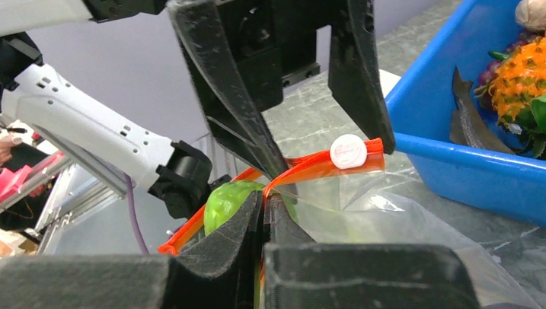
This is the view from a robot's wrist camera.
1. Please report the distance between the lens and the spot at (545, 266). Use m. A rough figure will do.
0.29 metres
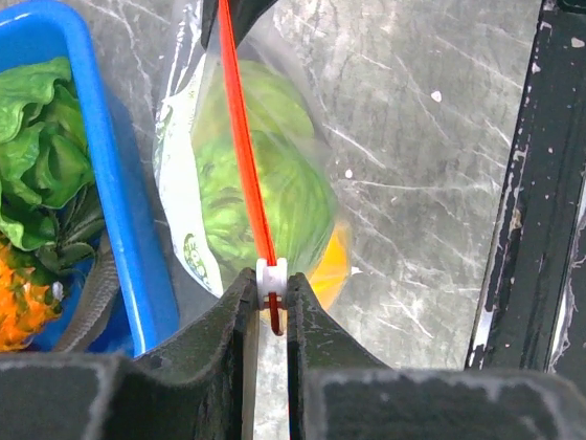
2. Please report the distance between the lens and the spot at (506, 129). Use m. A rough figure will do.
0.40 metres
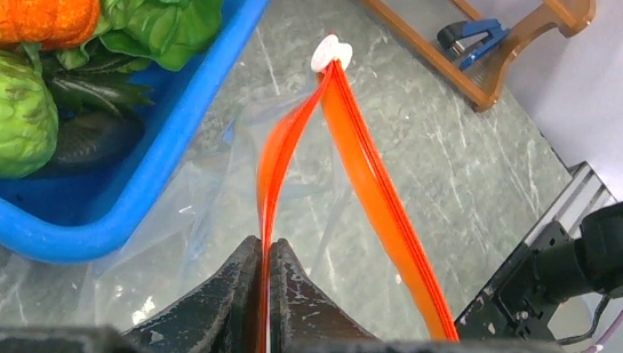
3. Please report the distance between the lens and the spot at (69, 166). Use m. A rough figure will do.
0.33 metres
